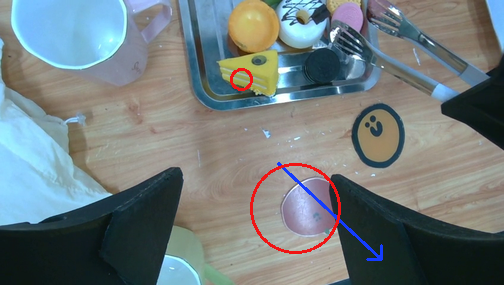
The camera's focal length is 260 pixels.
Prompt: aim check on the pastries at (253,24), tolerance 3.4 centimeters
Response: yes

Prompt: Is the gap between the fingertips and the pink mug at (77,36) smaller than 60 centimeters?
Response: yes

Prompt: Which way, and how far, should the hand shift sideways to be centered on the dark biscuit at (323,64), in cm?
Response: Probably 8.5 centimeters right.

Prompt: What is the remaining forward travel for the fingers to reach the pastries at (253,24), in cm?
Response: 22.7 centimeters.

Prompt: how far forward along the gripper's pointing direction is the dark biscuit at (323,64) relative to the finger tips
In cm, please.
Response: It's 22.0 centimeters.

